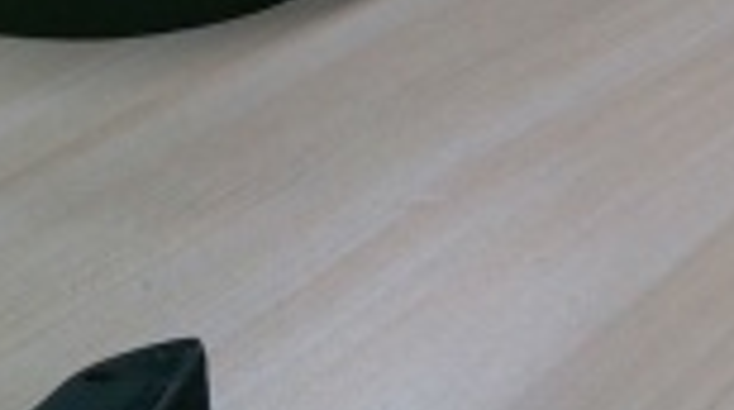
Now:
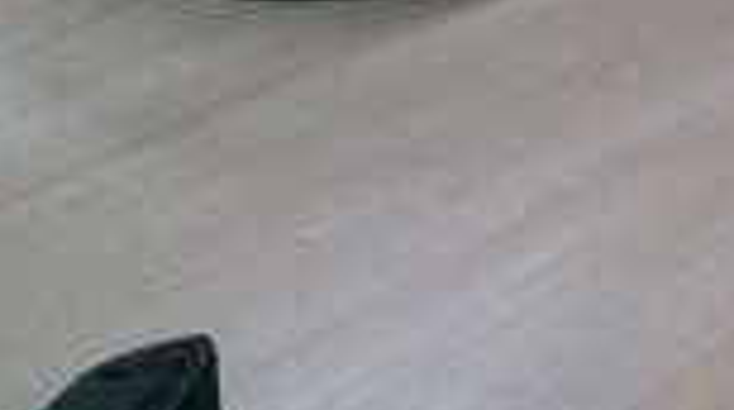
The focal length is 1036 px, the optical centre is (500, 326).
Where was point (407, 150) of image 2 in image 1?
[256, 178]
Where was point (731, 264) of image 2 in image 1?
[596, 260]
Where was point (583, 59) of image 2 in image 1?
[435, 68]
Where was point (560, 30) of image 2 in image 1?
[409, 42]
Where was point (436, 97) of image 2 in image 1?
[284, 122]
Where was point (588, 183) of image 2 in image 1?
[445, 193]
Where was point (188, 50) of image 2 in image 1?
[22, 99]
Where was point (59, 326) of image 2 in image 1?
out of view
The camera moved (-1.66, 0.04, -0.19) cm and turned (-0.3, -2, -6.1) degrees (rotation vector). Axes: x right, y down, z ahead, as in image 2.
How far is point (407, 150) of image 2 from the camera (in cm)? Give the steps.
Same point in image 1: (256, 178)
Lens distortion: small
With the camera's turn undone = (256, 178) rotated by (0.3, 2, 6.1) degrees = (311, 151)
Parallax in x = 311 - 407 = -96 px
Pixels from centre = 311 - 500 = -189 px
Depth = (focal length × move right - pixels from centre × move ahead) / parallax = (1036 × (-1.66) - (-189) × (-0.19)) / (-96) = (-1719.76 - 35.91) / (-96) = -1755.67 / (-96) = 18.3 cm
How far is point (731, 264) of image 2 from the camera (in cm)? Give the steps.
Same point in image 1: (596, 260)
Lens distortion: small
With the camera's turn undone = (596, 260) rotated by (0.3, 2, 6.1) degrees = (639, 267)
Parallax in x = 639 - 731 = -92 px
Pixels from centre = 639 - 500 = 139 px
Depth = (focal length × move right - pixels from centre × move ahead) / parallax = (1036 × (-1.66) - 139 × (-0.19)) / (-92) = (-1719.76 - (-26.41)) / (-92) = -1693.35 / (-92) = 18.4 cm
